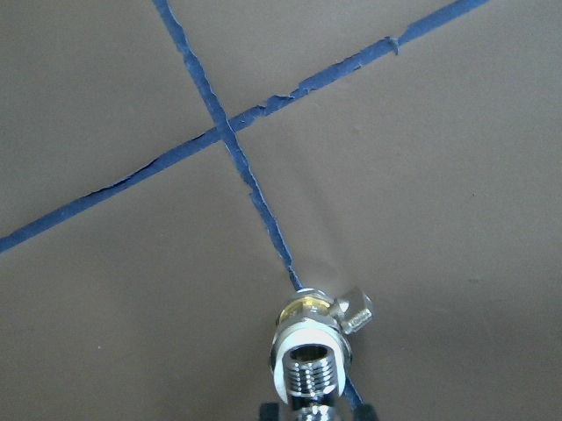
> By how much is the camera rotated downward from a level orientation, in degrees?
Approx. 83 degrees
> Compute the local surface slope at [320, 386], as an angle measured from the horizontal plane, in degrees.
Approx. 32 degrees
